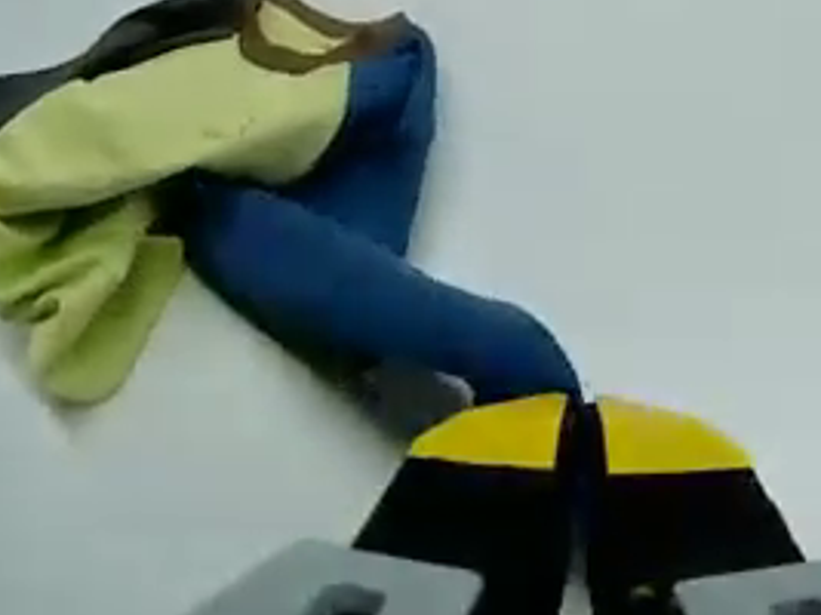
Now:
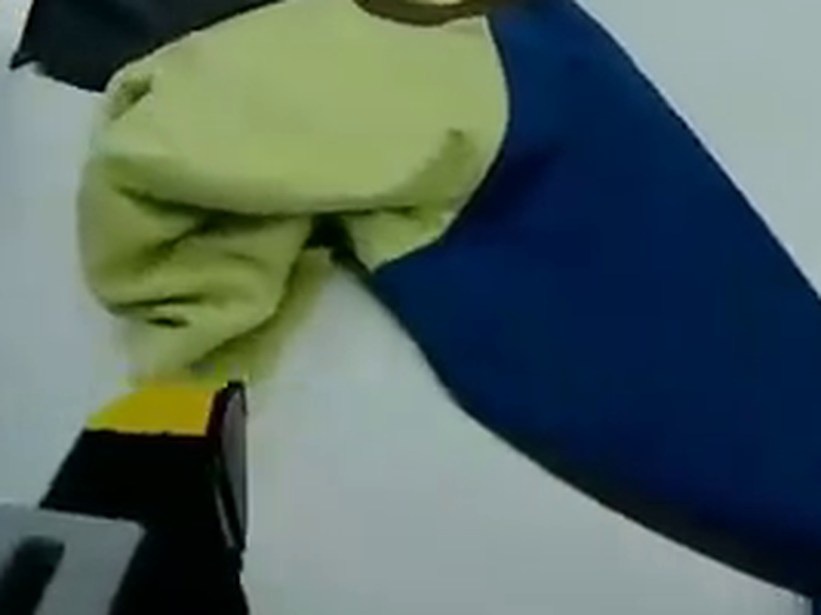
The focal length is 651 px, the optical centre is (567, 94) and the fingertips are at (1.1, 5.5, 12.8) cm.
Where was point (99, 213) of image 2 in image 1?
out of view
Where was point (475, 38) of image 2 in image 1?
[339, 83]
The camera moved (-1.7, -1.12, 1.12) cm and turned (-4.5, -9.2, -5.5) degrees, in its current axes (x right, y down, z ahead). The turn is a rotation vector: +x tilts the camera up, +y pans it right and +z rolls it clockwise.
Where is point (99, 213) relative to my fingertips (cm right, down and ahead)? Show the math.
Same point in image 1: out of view, so can't triangulate
Depth: about 19.5 cm
Right of the camera: about -17.6 cm
Down from the camera: about 4.5 cm
From the fingertips = (right, down, depth) - fingertips = (-17.6, 4.5, 19.5) - (1.1, 5.5, 12.8) = (-18.7, -1.0, 6.7) cm
Would closing now pinch that exact spot? no
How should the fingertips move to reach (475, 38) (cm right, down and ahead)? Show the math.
Same point in image 1: (339, 83)
Lens distortion: too large to triangulate
Depth: about 33.4 cm
Right of the camera = (x - centre x) * depth / focal length = (475 - 567) * 33.4 / 651 = -4.7 cm
Down from the camera = (y - centre y) * depth / focal length = (38 - 94) * 33.4 / 651 = -2.9 cm
From the fingertips = (right, down, depth) - fingertips = (-4.7, -2.9, 33.4) - (1.1, 5.5, 12.8) = (-5.8, -8.4, 20.6) cm
Would closing now pinch that exact spot? no
